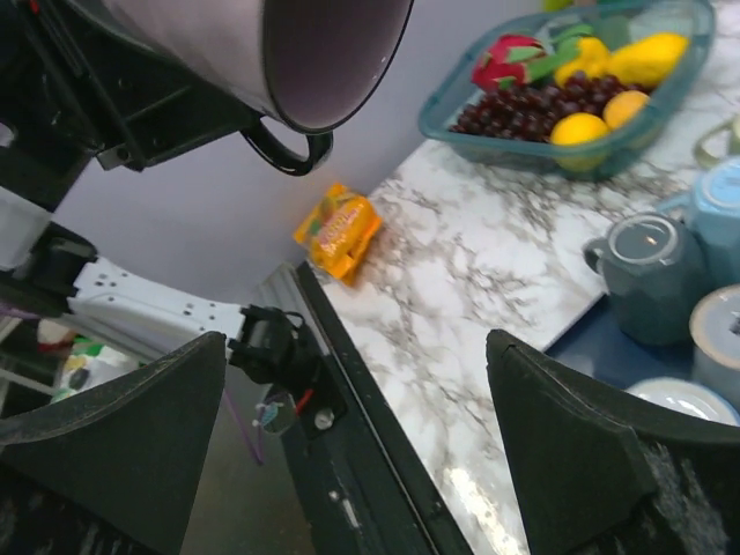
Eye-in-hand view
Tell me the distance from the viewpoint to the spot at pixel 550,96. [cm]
60.1 cm.
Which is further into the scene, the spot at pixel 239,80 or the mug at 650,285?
The mug at 650,285.
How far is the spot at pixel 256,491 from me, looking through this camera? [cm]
61.7 cm.
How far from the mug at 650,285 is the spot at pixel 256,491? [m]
0.542 m.
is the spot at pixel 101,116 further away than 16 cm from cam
Yep.
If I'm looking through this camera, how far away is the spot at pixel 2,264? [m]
0.456 m.
